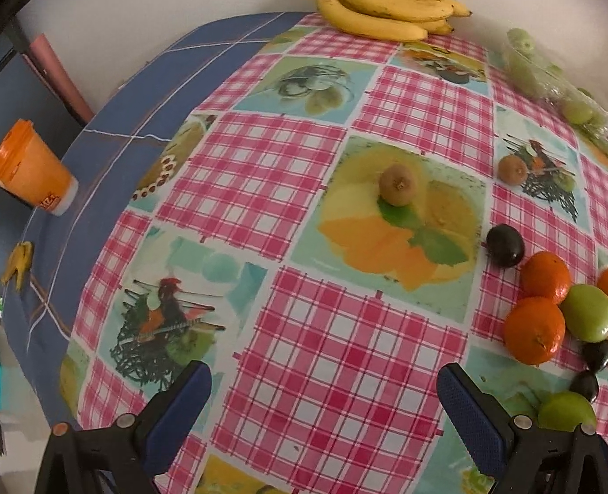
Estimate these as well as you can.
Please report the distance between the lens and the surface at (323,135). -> 206 mm
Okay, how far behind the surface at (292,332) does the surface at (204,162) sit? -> 67 mm
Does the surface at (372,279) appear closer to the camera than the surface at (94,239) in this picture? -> yes
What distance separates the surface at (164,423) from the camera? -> 61 mm
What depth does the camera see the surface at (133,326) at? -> 164 mm
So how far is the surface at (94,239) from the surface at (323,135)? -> 231 mm
